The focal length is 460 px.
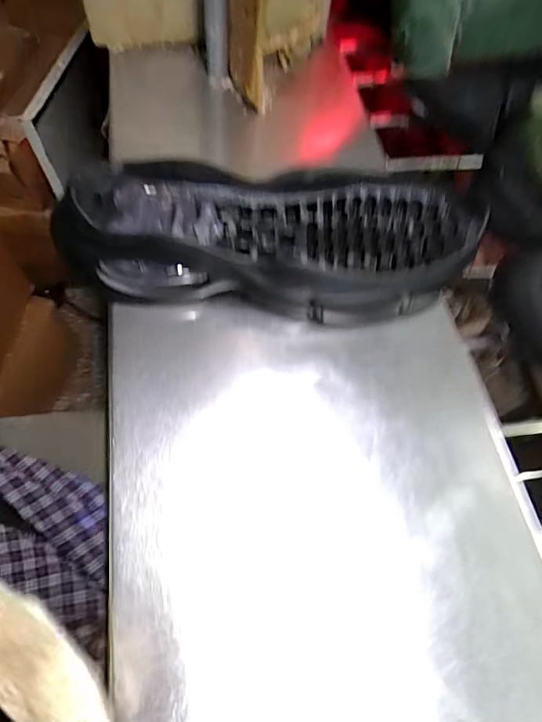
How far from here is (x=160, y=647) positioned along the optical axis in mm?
226

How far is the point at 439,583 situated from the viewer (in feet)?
0.82

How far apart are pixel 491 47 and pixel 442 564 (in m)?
0.46

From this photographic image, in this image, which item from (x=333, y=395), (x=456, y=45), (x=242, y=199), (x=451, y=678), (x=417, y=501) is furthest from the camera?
(x=456, y=45)

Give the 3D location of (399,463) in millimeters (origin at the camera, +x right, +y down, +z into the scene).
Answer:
(78, 62, 282)

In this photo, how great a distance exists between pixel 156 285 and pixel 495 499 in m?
0.25

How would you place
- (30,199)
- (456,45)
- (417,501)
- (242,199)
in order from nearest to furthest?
1. (417,501)
2. (242,199)
3. (456,45)
4. (30,199)

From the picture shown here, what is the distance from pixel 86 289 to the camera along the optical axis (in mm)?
1166

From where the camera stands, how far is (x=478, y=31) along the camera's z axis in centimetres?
43.7

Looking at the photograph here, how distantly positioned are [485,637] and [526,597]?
1.25 inches

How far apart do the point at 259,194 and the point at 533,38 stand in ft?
1.05

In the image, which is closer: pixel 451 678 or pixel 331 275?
pixel 451 678

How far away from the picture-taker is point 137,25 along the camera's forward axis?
1.562 ft

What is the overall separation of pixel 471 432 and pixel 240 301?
0.572ft

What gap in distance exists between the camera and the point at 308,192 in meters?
0.35

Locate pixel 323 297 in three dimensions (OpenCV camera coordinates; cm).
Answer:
(3.4, -4.2, 30.7)

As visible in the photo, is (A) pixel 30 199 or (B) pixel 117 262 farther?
(A) pixel 30 199

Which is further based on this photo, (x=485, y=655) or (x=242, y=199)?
(x=242, y=199)

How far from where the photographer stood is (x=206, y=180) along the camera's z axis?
0.33 m

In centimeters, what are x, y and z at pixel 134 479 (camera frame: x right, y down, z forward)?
(-7.8, 6.7, 26.4)

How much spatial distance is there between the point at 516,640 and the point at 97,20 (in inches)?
24.01

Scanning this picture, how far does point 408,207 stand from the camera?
357mm

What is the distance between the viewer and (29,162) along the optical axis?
86.4 centimetres
